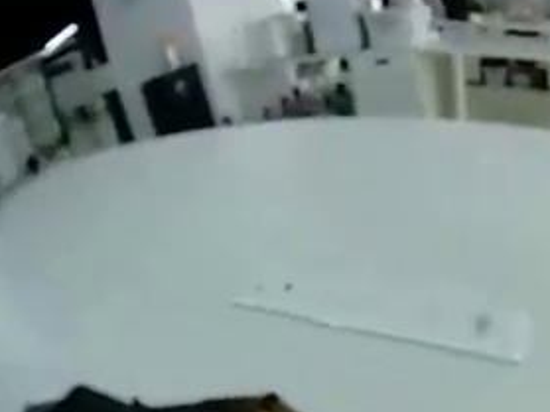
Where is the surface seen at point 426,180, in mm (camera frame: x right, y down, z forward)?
(219, -45, 585)

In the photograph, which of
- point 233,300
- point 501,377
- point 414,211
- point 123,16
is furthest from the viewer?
point 123,16

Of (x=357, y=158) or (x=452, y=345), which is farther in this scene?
(x=357, y=158)

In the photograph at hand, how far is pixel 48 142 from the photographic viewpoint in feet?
18.381

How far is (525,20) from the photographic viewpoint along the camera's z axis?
438.6cm

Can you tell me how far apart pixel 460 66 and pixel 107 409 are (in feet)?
10.119

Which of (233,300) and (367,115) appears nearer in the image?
(233,300)

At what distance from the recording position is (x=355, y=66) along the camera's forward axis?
7.224ft

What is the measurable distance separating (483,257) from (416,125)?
0.489 m

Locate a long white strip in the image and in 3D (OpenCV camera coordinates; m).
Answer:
(385, 322), at (0.099, 0.103, 0.350)

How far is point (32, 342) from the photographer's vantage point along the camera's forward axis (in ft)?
1.647

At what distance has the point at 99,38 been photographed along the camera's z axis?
293.7 centimetres

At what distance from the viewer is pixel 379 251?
17.73 inches

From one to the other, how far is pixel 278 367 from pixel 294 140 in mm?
621

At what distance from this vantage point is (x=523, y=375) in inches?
10.10

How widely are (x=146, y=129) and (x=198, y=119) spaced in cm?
66.9

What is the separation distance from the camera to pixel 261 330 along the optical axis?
1.271ft

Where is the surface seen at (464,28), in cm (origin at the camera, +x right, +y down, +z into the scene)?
(189.2, -210.8, 397.4)
